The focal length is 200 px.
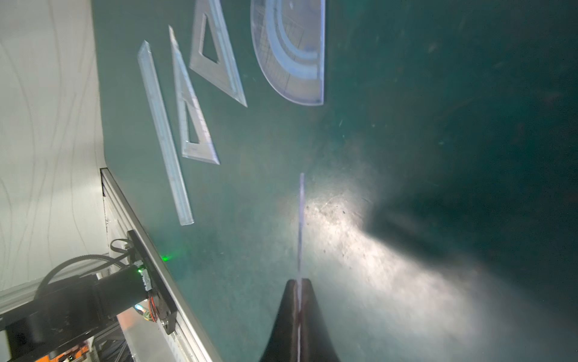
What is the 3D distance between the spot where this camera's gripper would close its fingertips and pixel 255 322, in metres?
0.14

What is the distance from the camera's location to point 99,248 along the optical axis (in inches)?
23.77

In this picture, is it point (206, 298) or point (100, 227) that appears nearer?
point (206, 298)

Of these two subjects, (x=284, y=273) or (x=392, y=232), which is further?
(x=284, y=273)

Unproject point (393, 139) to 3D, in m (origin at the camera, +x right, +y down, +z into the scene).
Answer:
(0.047, -0.017, 0.100)

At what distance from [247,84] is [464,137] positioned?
139 millimetres

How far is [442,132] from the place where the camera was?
0.09 m

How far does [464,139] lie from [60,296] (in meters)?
0.45

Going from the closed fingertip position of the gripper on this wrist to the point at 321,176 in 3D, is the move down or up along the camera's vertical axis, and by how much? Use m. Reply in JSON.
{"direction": "up", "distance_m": 0.051}

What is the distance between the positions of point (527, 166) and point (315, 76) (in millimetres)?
101

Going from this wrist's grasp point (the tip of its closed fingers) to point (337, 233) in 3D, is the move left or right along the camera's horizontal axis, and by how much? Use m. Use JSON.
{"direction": "right", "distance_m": 0.025}

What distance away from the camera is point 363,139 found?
0.11 metres

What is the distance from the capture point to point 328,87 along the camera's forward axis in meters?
0.12

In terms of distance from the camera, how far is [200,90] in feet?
0.64

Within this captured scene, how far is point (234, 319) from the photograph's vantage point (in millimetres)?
219

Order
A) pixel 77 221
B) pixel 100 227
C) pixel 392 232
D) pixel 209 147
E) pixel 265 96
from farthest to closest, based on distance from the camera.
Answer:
1. pixel 100 227
2. pixel 77 221
3. pixel 209 147
4. pixel 265 96
5. pixel 392 232

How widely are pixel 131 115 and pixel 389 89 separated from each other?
15.28 inches

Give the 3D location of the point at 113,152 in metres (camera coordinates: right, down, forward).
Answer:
(-0.396, -0.049, 0.436)

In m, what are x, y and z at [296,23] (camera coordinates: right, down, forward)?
(0.000, -0.086, 0.122)

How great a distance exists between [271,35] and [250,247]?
0.16 m

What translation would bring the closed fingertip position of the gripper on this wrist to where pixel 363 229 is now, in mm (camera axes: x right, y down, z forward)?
(37, -23, 20)

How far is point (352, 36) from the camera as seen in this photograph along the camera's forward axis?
104mm

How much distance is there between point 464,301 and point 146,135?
377mm

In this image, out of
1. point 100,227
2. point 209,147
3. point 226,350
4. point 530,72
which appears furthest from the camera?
point 100,227

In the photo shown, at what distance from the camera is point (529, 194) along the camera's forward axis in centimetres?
7.5

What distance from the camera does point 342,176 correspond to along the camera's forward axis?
4.67 inches

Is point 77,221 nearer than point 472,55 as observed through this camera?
No
